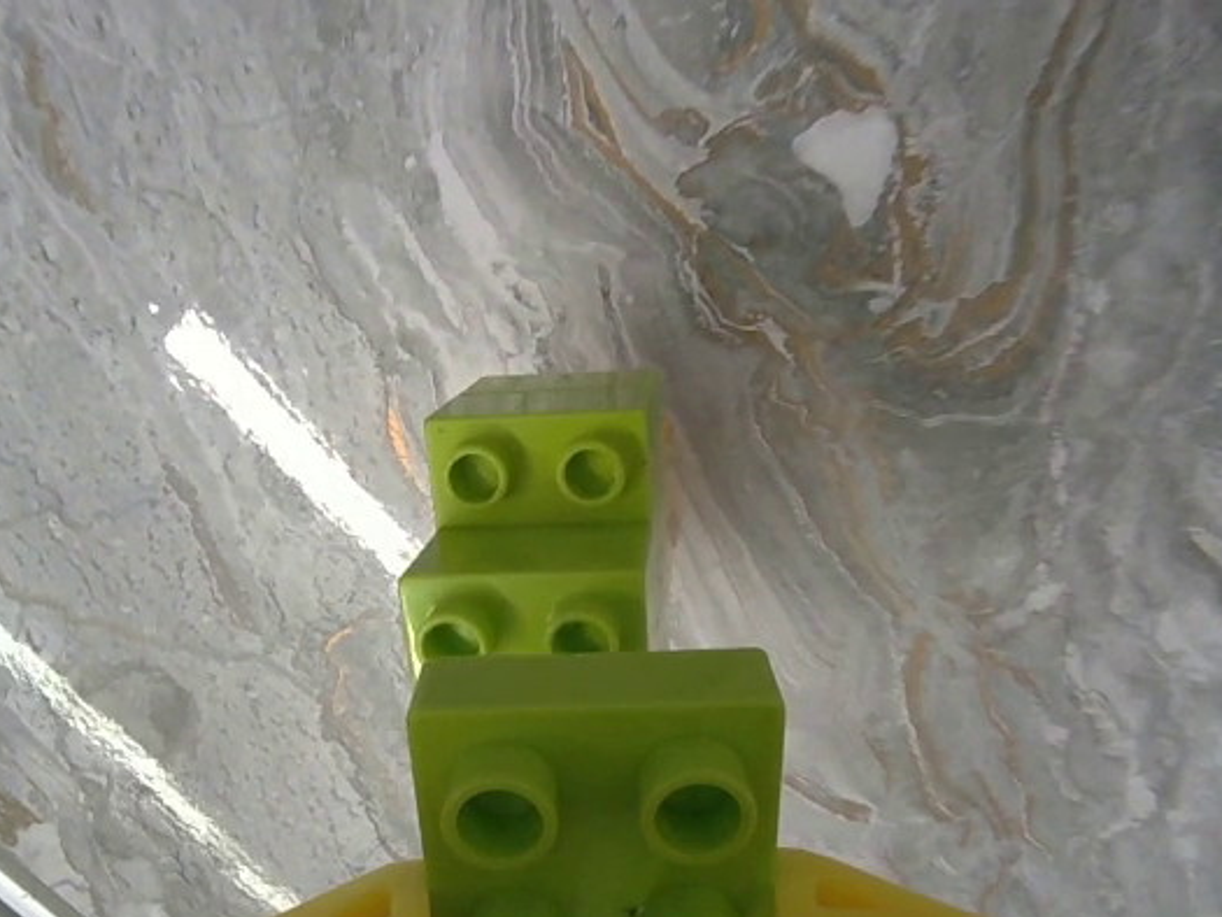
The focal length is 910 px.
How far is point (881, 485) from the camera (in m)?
0.200
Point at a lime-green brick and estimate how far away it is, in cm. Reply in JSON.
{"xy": [520, 592], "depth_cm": 11.9}
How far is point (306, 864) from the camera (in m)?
0.254
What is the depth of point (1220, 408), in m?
0.187
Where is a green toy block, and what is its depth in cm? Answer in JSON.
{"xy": [597, 790], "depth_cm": 7.5}
